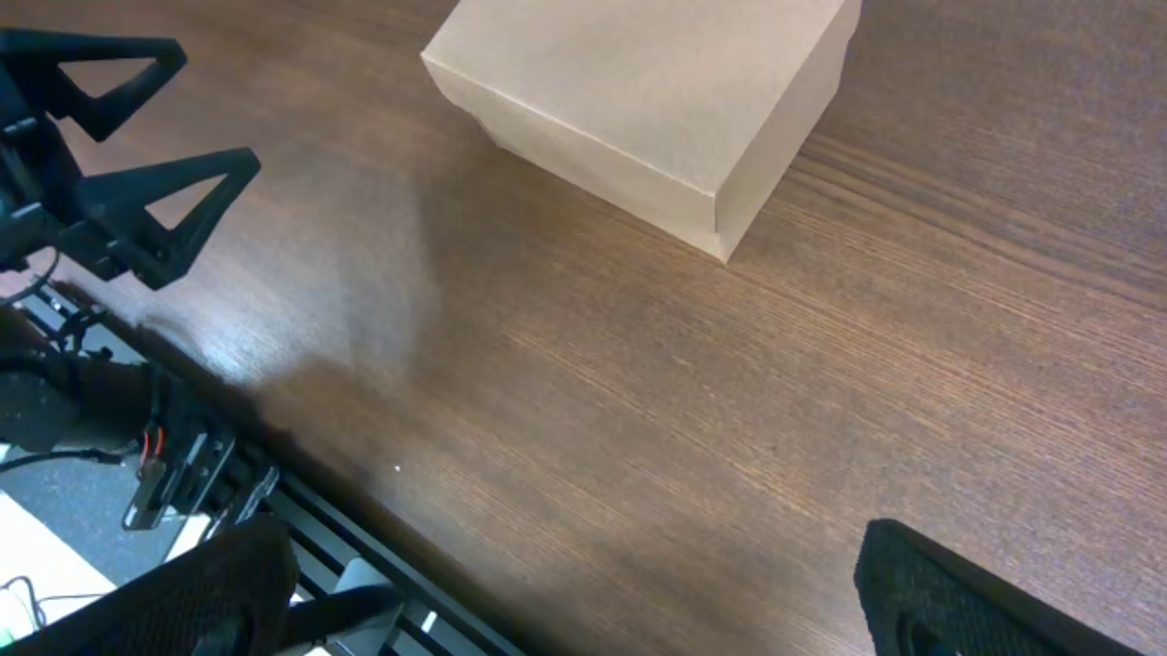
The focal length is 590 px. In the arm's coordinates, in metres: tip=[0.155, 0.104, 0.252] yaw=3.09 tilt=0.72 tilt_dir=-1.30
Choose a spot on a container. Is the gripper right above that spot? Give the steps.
Container: at (650, 101)
Where the gripper would land: (702, 495)
Offset right in the image ≈ -0.010 m
Offset up in the image ≈ 0.193 m
Image right, in the arm's axes = (cos(yaw), sin(yaw)) = (cos(3.09), sin(3.09)) = (-0.999, 0.052)
Image up, in the arm's axes = (-sin(yaw), cos(yaw)) = (-0.052, -0.999)
Move = offset right × image right + offset up × image up = -0.010 × (-0.999, 0.052) + 0.193 × (-0.052, -0.999) = (0.000, -0.193) m
Target = tip + move = (0.155, 0.104) + (0.000, -0.193) = (0.155, -0.089) m
Length of the move = √(0.000² + (-0.193)²) = 0.193 m
Lined up (within 0.02 m)? 0.193 ≥ 0.02, so no
